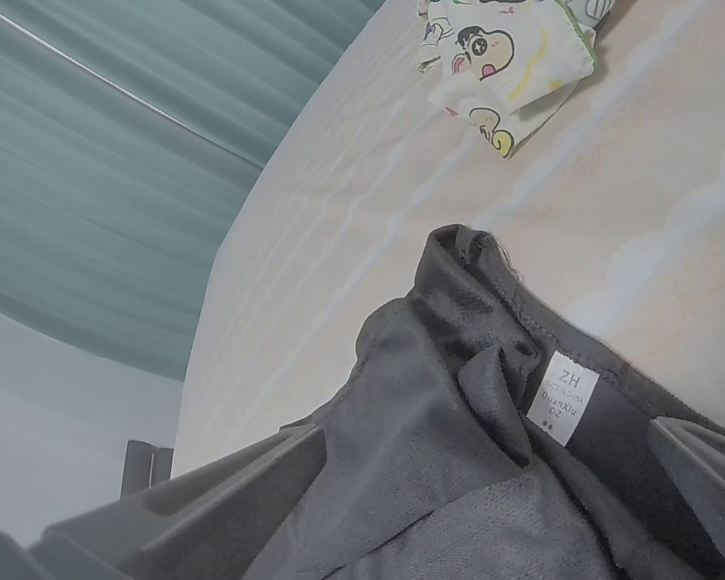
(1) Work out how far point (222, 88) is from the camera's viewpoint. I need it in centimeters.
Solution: Depth: 133.7 cm.
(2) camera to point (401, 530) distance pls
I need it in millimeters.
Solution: I'd estimate 140 mm.
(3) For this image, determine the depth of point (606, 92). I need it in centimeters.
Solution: 12.6 cm from the camera.
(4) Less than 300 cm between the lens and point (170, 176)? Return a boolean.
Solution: True
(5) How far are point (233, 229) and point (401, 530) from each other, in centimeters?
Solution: I'd say 125.3 cm.
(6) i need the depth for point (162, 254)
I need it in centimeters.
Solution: Around 185.3 cm.
